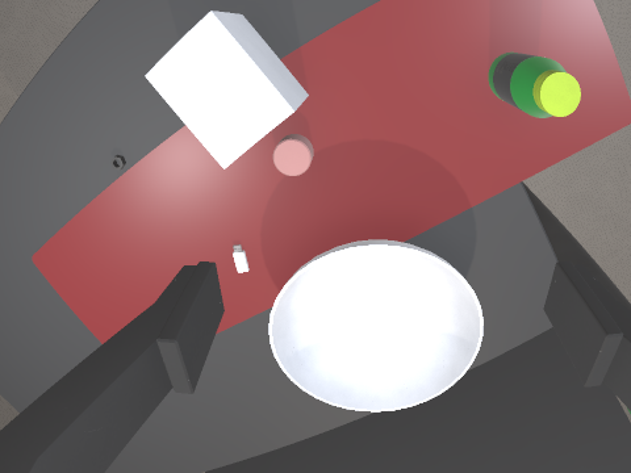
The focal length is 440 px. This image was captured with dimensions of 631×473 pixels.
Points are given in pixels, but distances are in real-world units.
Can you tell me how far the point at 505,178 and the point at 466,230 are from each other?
6.3cm

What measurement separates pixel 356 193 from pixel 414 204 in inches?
2.11

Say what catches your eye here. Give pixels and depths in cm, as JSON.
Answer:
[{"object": "box", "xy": [226, 84], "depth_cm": 27.9}, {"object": "nut", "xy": [115, 162], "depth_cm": 39.7}, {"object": "plug", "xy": [239, 259], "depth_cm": 42.7}, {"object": "bowl", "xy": [376, 326], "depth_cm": 44.9}, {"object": "cylinder", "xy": [293, 155], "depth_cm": 35.9}, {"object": "bottle", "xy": [534, 84], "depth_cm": 25.0}]

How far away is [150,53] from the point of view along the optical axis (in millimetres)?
350

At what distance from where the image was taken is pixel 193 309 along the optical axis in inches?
3.92

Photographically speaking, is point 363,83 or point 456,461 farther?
point 456,461

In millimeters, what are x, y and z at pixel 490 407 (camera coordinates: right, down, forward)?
(276, 276, 623)

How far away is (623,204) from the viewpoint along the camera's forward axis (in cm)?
117.9

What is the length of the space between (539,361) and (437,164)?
0.45 metres

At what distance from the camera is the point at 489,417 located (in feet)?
2.00

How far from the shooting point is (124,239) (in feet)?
1.44

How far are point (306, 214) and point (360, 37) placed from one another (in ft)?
0.55

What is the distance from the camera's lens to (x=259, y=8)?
327mm

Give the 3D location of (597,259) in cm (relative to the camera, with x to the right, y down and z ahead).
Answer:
(95.9, 8.0, 127.7)

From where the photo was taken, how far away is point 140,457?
630 millimetres

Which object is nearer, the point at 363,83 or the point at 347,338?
the point at 363,83

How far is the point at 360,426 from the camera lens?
2.555 ft
